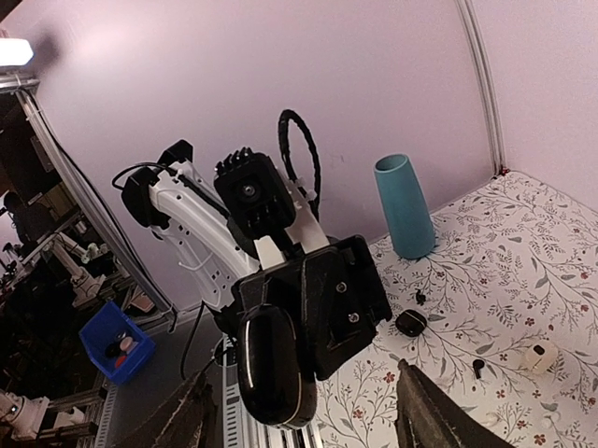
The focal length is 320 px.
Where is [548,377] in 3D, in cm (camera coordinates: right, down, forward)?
(35.2, 22.0, 32.0)

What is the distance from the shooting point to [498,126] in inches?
28.71

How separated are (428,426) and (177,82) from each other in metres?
0.688

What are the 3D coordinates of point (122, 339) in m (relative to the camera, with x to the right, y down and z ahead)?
(-0.518, 0.340, 0.789)

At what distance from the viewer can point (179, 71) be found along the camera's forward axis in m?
0.578

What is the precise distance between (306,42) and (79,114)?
0.525 metres

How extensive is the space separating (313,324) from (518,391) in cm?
40.2

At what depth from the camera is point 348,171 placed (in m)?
0.740

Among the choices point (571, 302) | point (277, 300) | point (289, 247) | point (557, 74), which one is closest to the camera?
point (277, 300)

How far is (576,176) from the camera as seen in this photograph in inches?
20.43

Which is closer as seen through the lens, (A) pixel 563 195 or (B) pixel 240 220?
(B) pixel 240 220

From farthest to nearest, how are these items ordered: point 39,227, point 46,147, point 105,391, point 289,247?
point 39,227
point 105,391
point 46,147
point 289,247

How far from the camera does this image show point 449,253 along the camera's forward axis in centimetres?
61.7

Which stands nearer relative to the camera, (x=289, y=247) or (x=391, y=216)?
(x=289, y=247)

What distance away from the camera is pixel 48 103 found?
0.532 meters

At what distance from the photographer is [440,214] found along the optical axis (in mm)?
735

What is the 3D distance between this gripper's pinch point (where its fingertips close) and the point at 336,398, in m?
0.436

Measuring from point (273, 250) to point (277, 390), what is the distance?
0.127m

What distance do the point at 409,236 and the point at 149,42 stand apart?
0.674m

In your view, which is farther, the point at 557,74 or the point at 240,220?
the point at 557,74

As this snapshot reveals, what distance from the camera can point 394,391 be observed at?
42.7cm

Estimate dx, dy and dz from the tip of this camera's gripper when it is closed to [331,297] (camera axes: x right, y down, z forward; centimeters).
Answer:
(1.5, -1.3, 7.1)

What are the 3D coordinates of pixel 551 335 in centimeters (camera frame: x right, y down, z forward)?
(39.0, 17.5, 36.5)

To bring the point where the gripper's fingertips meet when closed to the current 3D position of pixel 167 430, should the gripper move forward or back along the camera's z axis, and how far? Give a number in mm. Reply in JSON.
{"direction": "back", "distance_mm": 33}

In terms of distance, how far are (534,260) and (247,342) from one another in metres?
0.600

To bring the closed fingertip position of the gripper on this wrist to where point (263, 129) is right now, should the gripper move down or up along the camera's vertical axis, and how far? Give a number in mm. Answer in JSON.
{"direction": "up", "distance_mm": 253}

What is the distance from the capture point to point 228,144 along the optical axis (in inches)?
26.11
